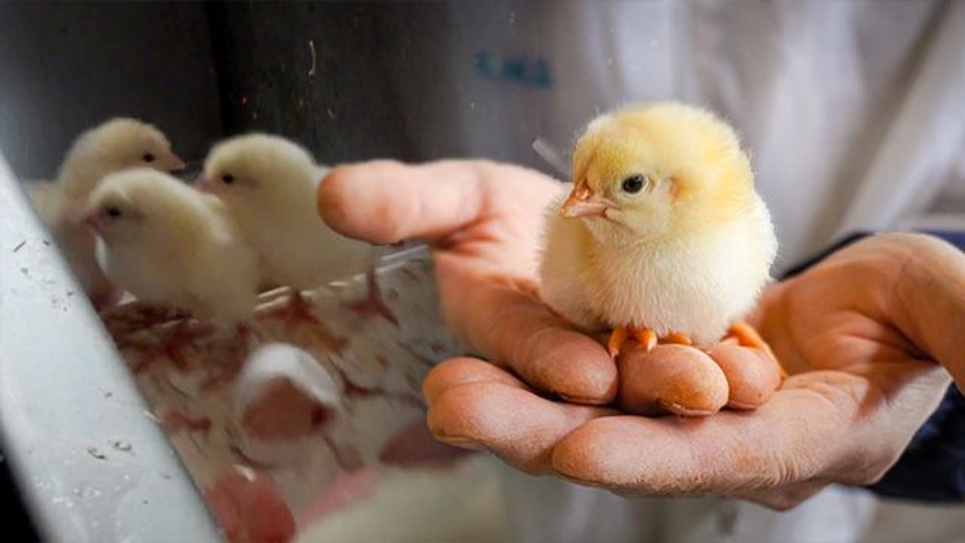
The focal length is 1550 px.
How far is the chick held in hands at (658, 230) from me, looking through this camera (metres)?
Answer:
0.441 m
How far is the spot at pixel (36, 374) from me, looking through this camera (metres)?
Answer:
0.374 m
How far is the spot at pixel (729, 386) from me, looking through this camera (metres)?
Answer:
0.453 m
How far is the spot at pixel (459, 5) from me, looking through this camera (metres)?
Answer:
0.554 m
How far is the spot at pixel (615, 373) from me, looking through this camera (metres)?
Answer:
0.455 m
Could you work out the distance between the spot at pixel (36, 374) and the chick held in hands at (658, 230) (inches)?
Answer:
6.9 in
